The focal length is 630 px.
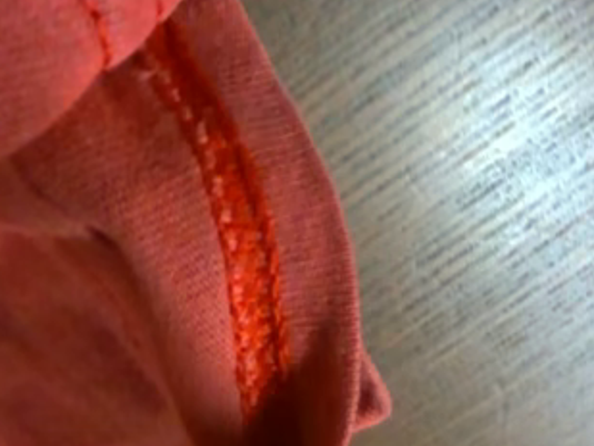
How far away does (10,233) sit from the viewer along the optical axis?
9.1cm

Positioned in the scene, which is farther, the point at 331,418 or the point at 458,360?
the point at 458,360

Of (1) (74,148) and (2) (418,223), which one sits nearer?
(1) (74,148)

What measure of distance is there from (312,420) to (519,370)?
5.9 cm

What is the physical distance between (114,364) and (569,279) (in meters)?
0.086

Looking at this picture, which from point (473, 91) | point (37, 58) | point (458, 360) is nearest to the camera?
point (37, 58)

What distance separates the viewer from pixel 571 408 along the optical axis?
0.456ft

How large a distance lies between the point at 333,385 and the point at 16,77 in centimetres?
6.0

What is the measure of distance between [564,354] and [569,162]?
0.144ft

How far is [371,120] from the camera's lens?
9.6 cm

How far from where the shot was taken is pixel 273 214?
0.088 meters

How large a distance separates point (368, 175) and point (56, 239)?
0.161ft

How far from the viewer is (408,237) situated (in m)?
0.108

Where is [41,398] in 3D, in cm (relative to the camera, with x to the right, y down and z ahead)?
(-4.3, 2.9, 10.3)

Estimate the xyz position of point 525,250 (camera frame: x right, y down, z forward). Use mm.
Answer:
(42, 5, 116)

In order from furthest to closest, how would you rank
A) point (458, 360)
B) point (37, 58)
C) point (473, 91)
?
point (458, 360)
point (473, 91)
point (37, 58)

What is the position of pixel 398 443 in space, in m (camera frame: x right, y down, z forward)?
(0.021, 0.045, 0.130)

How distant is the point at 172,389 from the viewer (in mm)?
94

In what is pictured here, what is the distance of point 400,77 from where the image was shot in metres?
0.094

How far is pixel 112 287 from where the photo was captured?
0.311ft

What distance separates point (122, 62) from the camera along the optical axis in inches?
3.24

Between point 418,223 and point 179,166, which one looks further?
point 418,223
